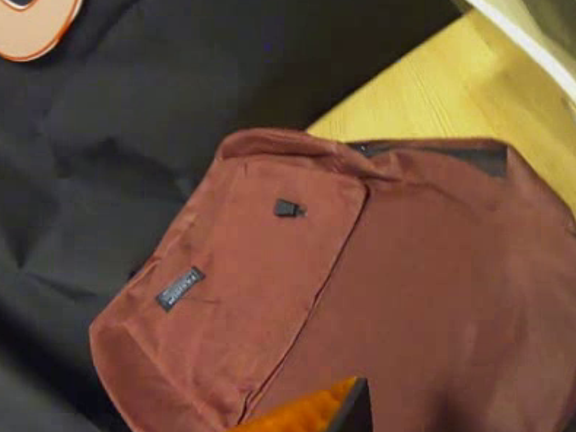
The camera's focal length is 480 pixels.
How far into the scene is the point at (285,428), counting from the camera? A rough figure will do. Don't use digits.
Twelve centimetres.

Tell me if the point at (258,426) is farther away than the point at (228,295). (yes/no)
No.

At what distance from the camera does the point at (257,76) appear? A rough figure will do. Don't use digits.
Fifty-seven centimetres.

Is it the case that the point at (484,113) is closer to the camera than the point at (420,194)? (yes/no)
No.

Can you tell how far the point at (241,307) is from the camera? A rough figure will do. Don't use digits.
Thirty-two centimetres.

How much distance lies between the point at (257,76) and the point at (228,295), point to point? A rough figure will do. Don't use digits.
Thirty-five centimetres.

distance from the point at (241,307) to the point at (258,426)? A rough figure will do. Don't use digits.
Twenty centimetres.

